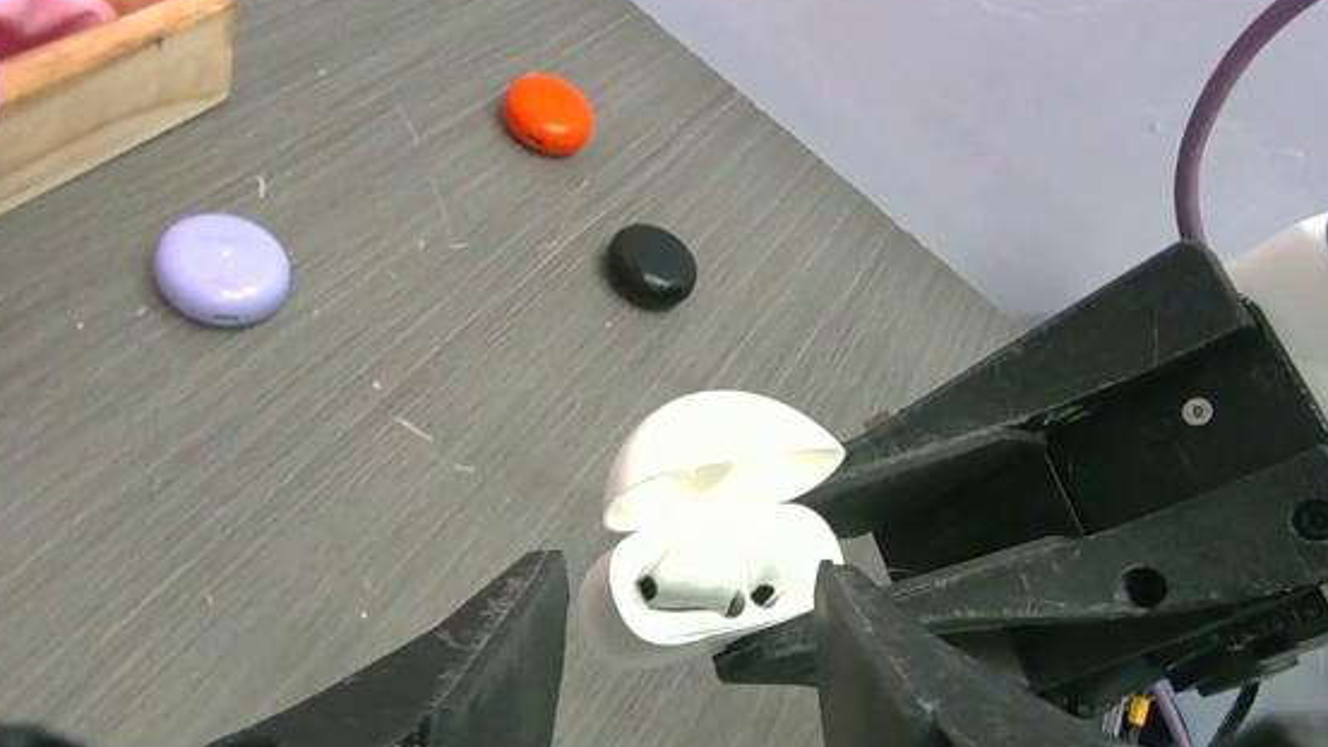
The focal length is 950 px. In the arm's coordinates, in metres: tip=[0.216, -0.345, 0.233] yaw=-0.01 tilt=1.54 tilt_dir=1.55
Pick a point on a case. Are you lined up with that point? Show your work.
Case: pixel (724, 500)
Spot straight below the gripper: (678, 582)
Gap right in the picture ≈ 0.005 m
Gap up in the picture ≈ 0.015 m
Picture right, in the arm's axes = (cos(yaw), sin(yaw)) = (cos(-0.01), sin(-0.01)) = (1.000, -0.010)
Picture up, in the arm's axes = (-sin(yaw), cos(yaw)) = (0.010, 1.000)
Move = gap right * picture right + gap up * picture up = 0.005 * (1.000, -0.010) + 0.015 * (0.010, 1.000) = (0.005, 0.015) m
Goal = tip + move = (0.216, -0.345) + (0.005, 0.015) = (0.221, -0.330) m
Distance to move = sqrt(0.005^2 + 0.015^2) = 0.016 m
Lined up (within 0.02 m)? 0.016 < 0.02, so yes
